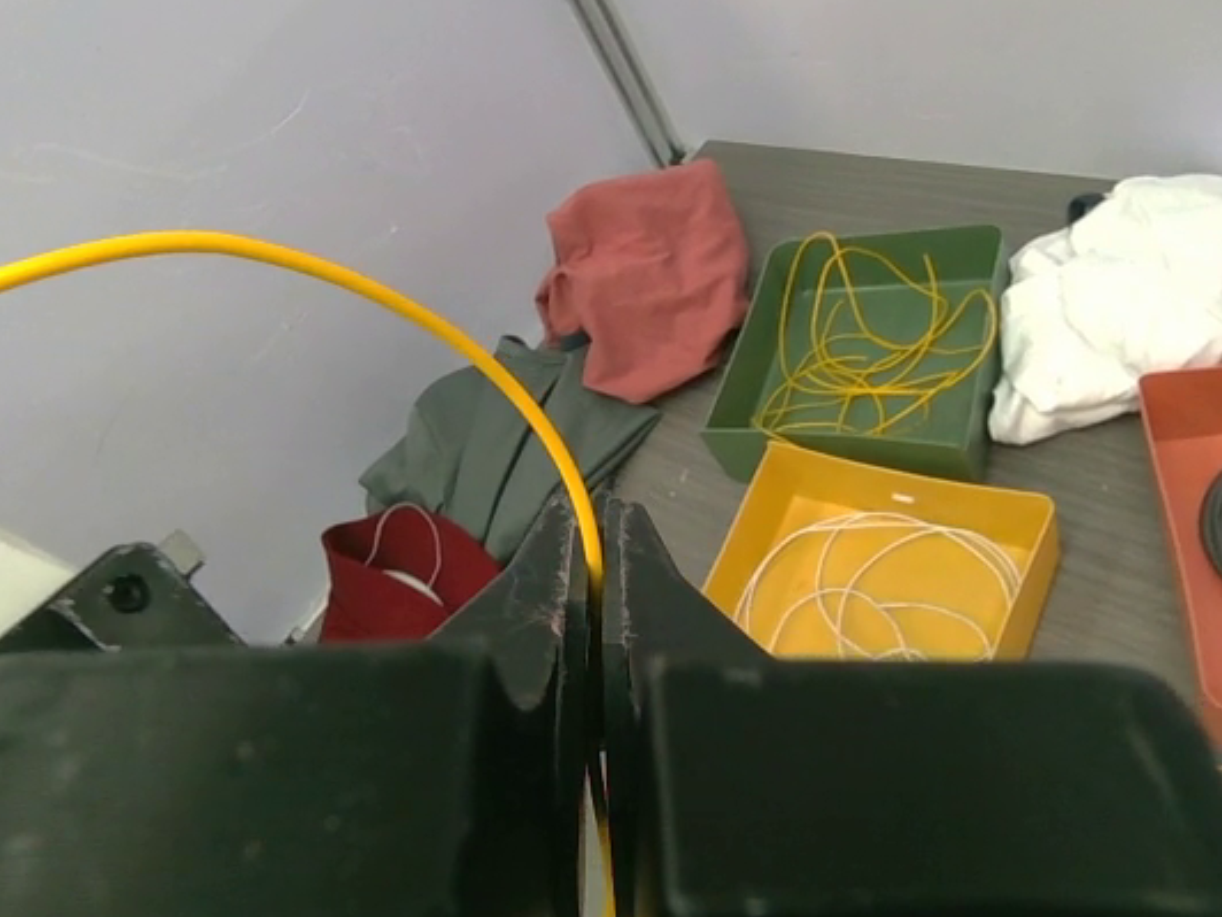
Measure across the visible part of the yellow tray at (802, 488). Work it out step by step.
Physical size ≈ 19.2 cm
Opposite edges: (727, 538), (1044, 602)
Size in the image = √((1044 − 727)² + (602 − 538)²) = 323 px
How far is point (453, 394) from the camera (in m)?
0.76
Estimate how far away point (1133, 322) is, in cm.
54.3
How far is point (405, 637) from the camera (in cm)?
67.1
